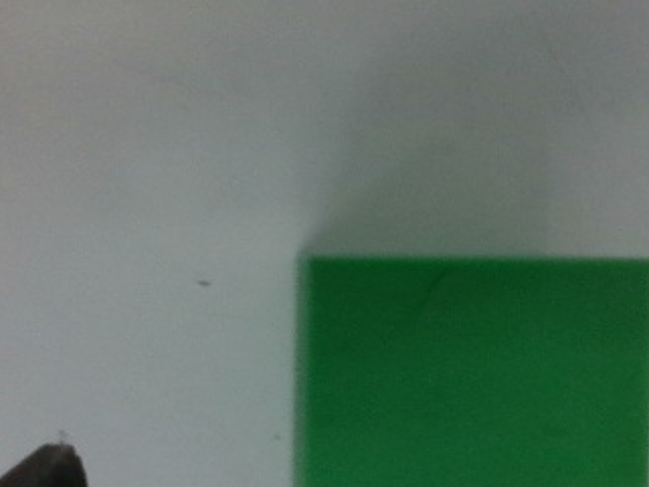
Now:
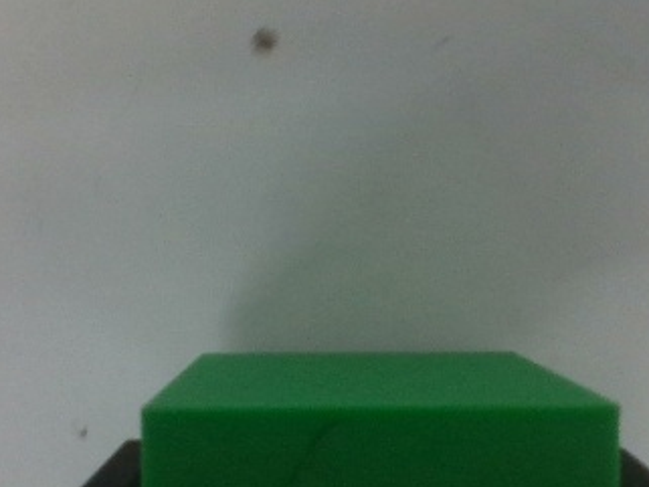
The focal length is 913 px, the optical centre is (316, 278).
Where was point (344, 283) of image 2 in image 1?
[434, 183]
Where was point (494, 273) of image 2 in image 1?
[559, 181]
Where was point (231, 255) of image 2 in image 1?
[341, 153]
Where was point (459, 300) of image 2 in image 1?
[530, 202]
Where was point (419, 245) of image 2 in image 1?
[499, 154]
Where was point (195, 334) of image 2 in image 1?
[307, 218]
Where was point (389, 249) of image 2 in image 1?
[473, 156]
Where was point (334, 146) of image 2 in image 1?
[433, 65]
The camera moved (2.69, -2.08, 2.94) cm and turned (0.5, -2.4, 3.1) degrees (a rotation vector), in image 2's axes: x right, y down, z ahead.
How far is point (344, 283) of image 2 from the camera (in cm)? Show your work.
Match in image 1: (434, 183)
Lens distortion: small
Corrected for the turn = (434, 183) rotated by (-0.5, 2.4, -3.1) degrees = (468, 183)
Disparity in x = 468 − 344 = 124 px
Pixels from centre = 468 − 316 = 152 px
Depth = (focal length × move right − pixels from centre × move ahead) ÷ disparity = (913 × 2.69 − 152 × 2.94) ÷ 124 = (2455.97 − 446.88) ÷ 124 = 2009.09 ÷ 124 = 16.2 cm
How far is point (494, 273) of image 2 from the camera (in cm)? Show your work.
Match in image 1: (559, 181)
Lens distortion: small
Corrected for the turn = (559, 181) rotated by (-0.5, 2.4, -3.1) degrees = (595, 174)
Disparity in x = 595 − 494 = 101 px
Pixels from centre = 595 − 316 = 279 px
Depth = (focal length × move right − pixels from centre × move ahead) ÷ disparity = (913 × 2.69 − 279 × 2.94) ÷ 101 = (2455.97 − 820.26) ÷ 101 = 1635.71 ÷ 101 = 16.2 cm
